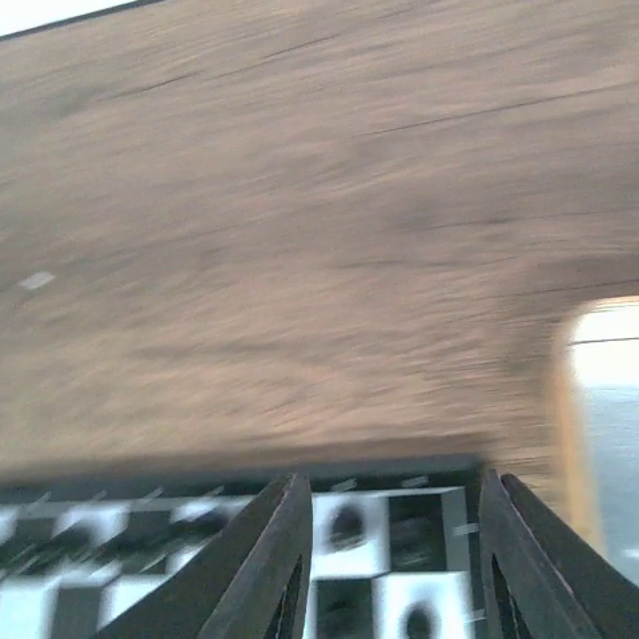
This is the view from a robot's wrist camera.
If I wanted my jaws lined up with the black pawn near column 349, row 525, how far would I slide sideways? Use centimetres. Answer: Left 1.9 centimetres
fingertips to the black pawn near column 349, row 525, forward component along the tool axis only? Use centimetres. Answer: 9.2 centimetres
